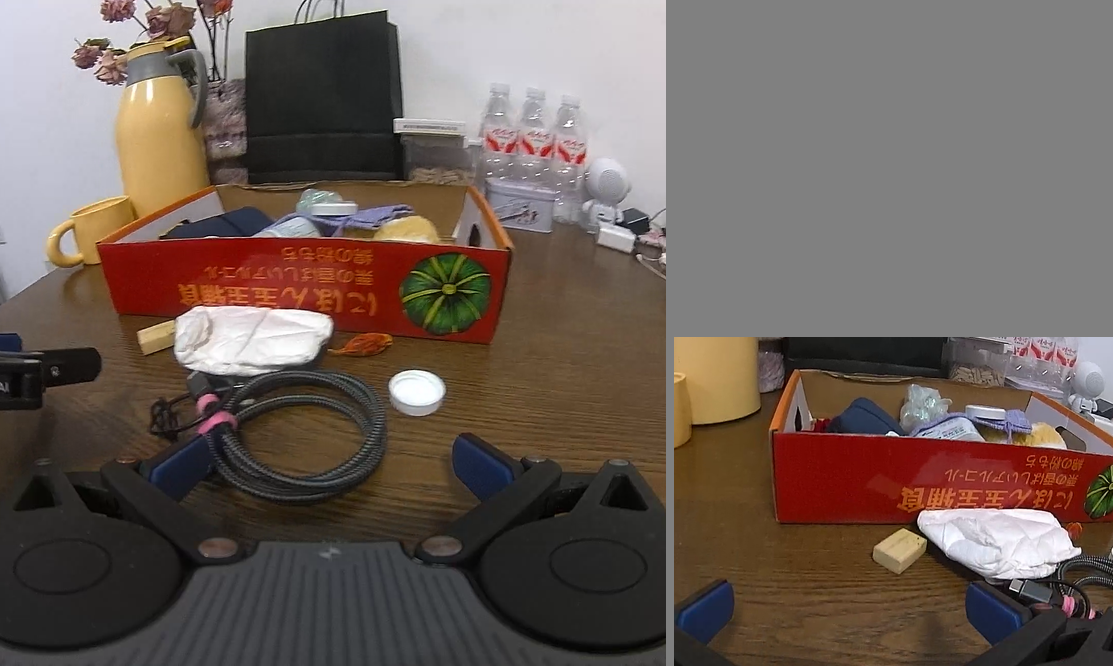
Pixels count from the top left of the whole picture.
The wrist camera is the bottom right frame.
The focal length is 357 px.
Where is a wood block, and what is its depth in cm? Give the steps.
Location: (899, 550)
Endpoints: (888, 536), (912, 564)
Span in pixels = sqrt((912 - 888)^2 + (564 - 536)^2) = 37 px
Real span: about 2.4 cm
Depth = focal length * real span / span in pixels = 357 * 2.4 / 37 = 23.2 cm
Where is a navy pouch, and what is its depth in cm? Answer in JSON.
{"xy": [861, 417], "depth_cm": 30.7}
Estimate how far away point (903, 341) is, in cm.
53.7
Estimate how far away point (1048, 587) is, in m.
0.195
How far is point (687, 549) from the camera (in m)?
0.227
